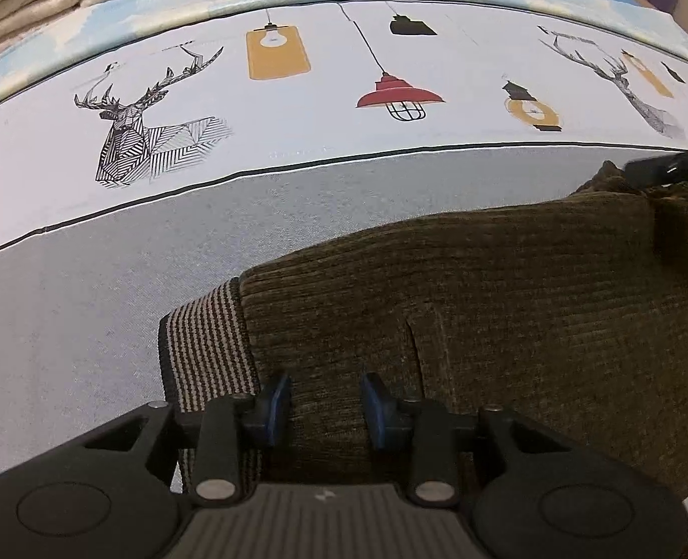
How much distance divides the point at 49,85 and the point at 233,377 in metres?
0.50

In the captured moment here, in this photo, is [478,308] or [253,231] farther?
[253,231]

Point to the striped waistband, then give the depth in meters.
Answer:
[207,343], 0.132 meters

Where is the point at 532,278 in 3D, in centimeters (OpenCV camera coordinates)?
(9.6, -0.1, 17.4)

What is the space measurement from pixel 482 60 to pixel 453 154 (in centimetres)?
17.6

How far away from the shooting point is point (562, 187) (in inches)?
10.12

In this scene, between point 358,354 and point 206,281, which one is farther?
point 206,281

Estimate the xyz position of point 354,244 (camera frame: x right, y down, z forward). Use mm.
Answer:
(4, -14, 155)

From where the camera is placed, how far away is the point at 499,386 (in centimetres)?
15.3

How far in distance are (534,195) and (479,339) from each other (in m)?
0.15

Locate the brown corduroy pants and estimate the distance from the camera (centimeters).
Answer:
[512,308], 16.8 centimeters

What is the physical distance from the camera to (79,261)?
21.4 cm

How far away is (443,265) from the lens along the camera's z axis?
15.4 centimetres

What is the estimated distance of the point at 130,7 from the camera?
16.67 inches

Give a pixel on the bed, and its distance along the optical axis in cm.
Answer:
(61, 308), 19.7 cm

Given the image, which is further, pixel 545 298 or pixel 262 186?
pixel 262 186

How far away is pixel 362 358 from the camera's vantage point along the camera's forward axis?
13.6 cm

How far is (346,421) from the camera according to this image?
0.418ft

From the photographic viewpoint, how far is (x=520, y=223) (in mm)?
176

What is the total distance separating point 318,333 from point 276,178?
0.479 feet
